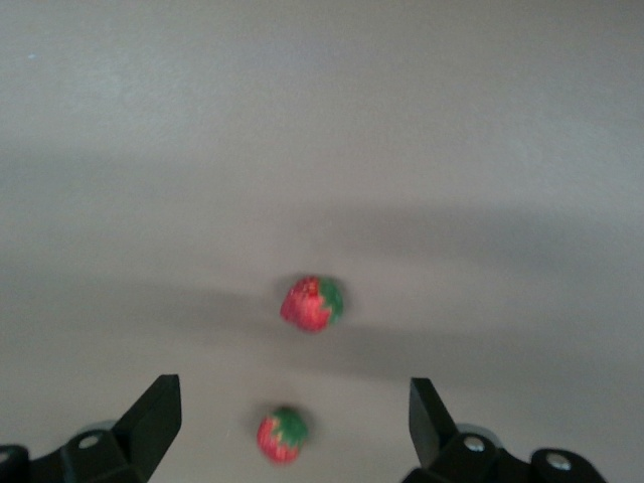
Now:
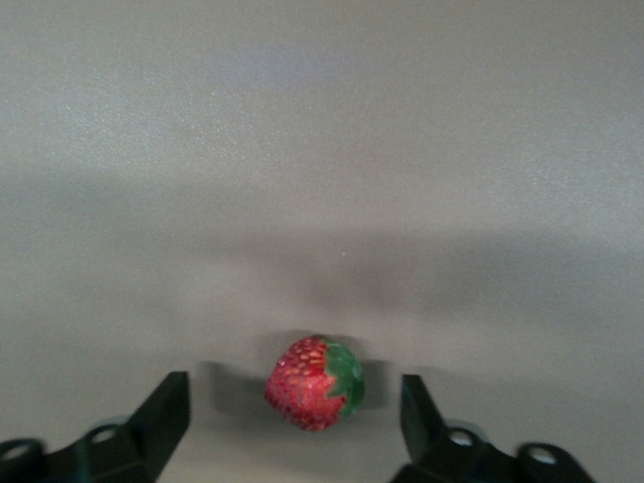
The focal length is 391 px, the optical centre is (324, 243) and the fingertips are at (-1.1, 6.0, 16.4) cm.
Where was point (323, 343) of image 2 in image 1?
[316, 280]
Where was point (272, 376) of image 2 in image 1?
[284, 302]
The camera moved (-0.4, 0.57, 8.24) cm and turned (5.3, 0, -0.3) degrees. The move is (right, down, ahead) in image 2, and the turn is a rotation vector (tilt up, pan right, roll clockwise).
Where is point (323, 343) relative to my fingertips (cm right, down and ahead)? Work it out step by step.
In image 1: (316, 280)
Lens distortion: small
Without the rotation = (316, 280) rotated by (-5.3, 0, 0.3) degrees = (316, 317)
Disparity in y = 317 − 343 = -26 px
Pixels from centre = 317 − 243 = 74 px
Depth = (focal length × move down − pixels from centre × move ahead) ÷ disparity = (391 × 0.57 − 74 × 8.24) ÷ (-26) = (222.87 − 609.76) ÷ (-26) = -386.89 ÷ (-26) = 14.9 cm
Right of the camera = (x − centre x) × depth ÷ focal length = (323 − 324) × 14.9 ÷ 391 = 0.0 cm
Down from the camera = (y − centre y) × depth ÷ focal length = (343 − 243) × 14.9 ÷ 391 = 3.8 cm
From the fingertips = (right, down, depth) − fingertips = (0.0, 3.8, 14.9) − (-1.1, 6.0, 16.4) = (1.1, -2.2, -1.5) cm
Between the fingers? no
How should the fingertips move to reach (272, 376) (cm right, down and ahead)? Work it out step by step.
In image 1: (284, 302)
Lens distortion: small
Without the rotation = (284, 302) rotated by (-5.3, 0, 0.3) degrees = (283, 339)
Disparity in y = 339 − 376 = -37 px
Pixels from centre = 339 − 243 = 96 px
Depth = (focal length × move down − pixels from centre × move ahead) ÷ disparity = (391 × 0.57 − 96 × 8.24) ÷ (-37) = (222.87 − 791.04) ÷ (-37) = -568.17 ÷ (-37) = 15.4 cm
Right of the camera = (x − centre x) × depth ÷ focal length = (272 − 324) × 15.4 ÷ 391 = -2.0 cm
Down from the camera = (y − centre y) × depth ÷ focal length = (376 − 243) × 15.4 ÷ 391 = 5.2 cm
From the fingertips = (right, down, depth) − fingertips = (-2.0, 5.2, 15.4) − (-1.1, 6.0, 16.4) = (-0.9, -0.8, -1.0) cm
Between the fingers? yes
